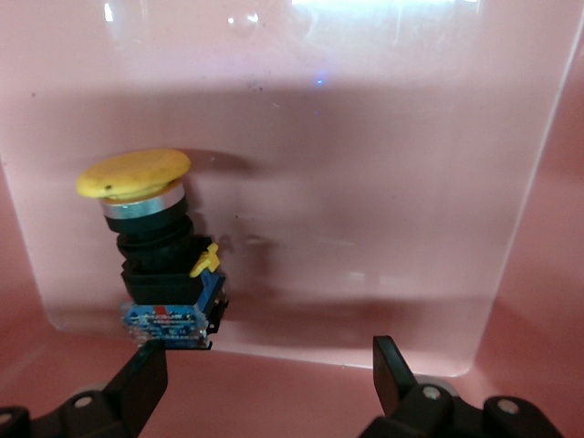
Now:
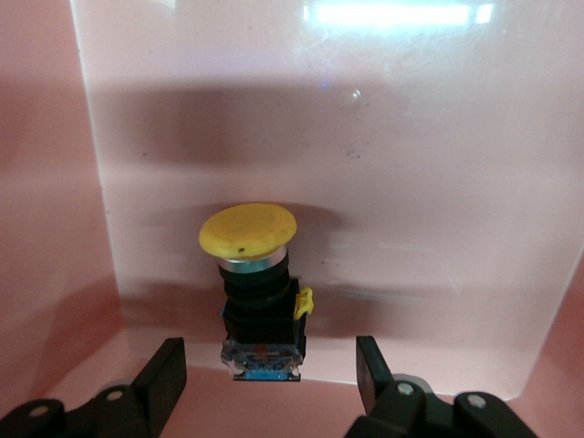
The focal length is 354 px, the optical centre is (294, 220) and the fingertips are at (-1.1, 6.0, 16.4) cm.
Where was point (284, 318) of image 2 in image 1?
[180, 274]
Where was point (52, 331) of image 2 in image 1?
out of view
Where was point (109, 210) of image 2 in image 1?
[6, 161]
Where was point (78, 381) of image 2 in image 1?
out of view
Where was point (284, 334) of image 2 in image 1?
[182, 293]
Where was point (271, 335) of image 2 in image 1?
[168, 294]
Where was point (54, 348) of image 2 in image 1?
out of view
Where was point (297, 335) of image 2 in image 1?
[203, 297]
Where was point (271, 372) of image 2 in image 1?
[177, 339]
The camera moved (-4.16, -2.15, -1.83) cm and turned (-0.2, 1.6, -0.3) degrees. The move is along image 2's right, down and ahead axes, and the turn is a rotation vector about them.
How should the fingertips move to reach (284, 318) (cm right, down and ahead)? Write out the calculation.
Match in image 1: (180, 274)
Lens distortion: small
Corrected for the turn = (180, 274) rotated by (0.2, -1.6, 0.3) degrees = (169, 273)
Shift in x = 169 - 284 = -115 px
Pixels from centre = 169 - 294 = -125 px
Depth = (focal length * move right - pixels from centre * move ahead) / shift = (354 * (-4.16) - (-125) * (-1.83)) / (-115) = (-1472.64 - 228.75) / (-115) = -1701.39 / (-115) = 14.8 cm
Right of the camera = (x - centre x) * depth / focal length = (284 - 294) * 14.8 / 354 = -0.4 cm
Down from the camera = (y - centre y) * depth / focal length = (318 - 220) * 14.8 / 354 = 4.1 cm
Offset = (right, down, depth) - fingertips = (-0.4, 4.1, 14.8) - (-1.1, 6.0, 16.4) = (0.7, -1.9, -1.6) cm
Between the fingers? no
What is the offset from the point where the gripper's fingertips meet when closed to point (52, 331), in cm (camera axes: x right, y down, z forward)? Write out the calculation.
Match in image 1: out of view, so can't triangulate
Estimated depth ~ 14.6 cm
Right of the camera = (x - centre x) * depth / focal length = (52 - 294) * 14.6 / 354 = -10.0 cm
Down from the camera = (y - centre y) * depth / focal length = (331 - 220) * 14.6 / 354 = 4.6 cm
Offset = (right, down, depth) - fingertips = (-10.0, 4.6, 14.6) - (-1.1, 6.0, 16.4) = (-8.9, -1.4, -1.8) cm
Between the fingers? no
